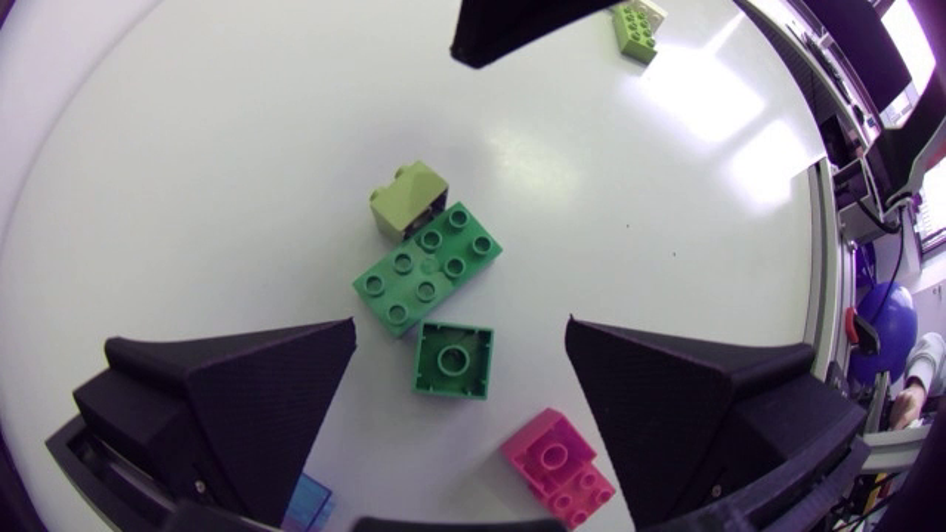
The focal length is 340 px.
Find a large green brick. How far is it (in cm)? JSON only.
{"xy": [435, 260], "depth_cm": 14.8}
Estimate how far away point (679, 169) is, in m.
0.204
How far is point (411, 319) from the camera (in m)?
0.139
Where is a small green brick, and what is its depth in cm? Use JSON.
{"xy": [454, 346], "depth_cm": 13.4}
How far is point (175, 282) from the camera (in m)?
0.148
